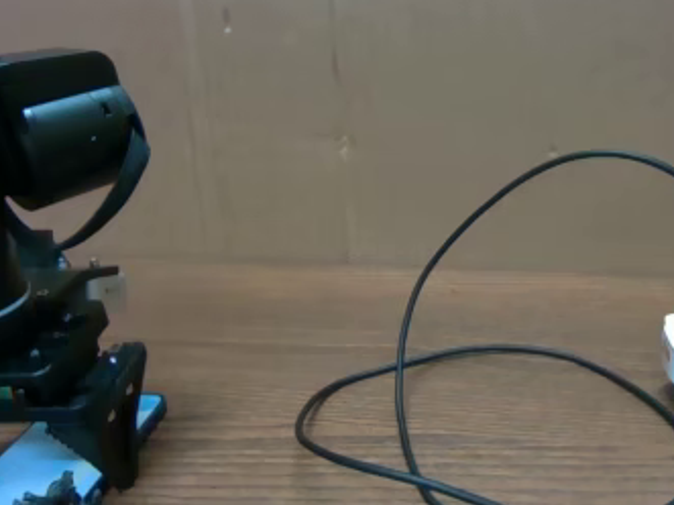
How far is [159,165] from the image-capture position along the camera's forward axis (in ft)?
2.24

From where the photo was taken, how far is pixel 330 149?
0.63 meters

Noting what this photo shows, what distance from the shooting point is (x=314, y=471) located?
37.9 cm

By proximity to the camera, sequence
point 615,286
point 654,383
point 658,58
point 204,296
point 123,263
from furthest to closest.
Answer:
point 123,263
point 204,296
point 615,286
point 658,58
point 654,383

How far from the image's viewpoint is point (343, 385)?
0.46m

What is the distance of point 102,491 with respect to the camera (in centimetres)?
38.2

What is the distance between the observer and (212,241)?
2.287ft

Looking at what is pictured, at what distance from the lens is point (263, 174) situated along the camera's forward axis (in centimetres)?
65.4

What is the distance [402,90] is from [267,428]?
318 millimetres

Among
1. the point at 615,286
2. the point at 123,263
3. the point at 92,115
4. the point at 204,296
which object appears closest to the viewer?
the point at 92,115

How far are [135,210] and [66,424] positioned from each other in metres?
0.40

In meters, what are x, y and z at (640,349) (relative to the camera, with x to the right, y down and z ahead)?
(0.224, 0.071, 0.459)

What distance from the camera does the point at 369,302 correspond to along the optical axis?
0.57m

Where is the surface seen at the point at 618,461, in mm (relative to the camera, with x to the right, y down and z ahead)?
(161, 120, 354)

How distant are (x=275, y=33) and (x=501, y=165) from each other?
0.23 meters

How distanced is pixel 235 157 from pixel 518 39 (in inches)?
11.20

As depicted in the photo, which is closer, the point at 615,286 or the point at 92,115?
the point at 92,115

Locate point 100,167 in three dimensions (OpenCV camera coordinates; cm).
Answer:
(-10.9, -3.9, 33.4)

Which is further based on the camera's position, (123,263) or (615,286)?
(123,263)

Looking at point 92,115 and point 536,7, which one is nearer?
point 92,115

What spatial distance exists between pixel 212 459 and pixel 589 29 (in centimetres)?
43.0

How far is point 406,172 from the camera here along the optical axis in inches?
24.06

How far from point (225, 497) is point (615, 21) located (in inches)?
17.89
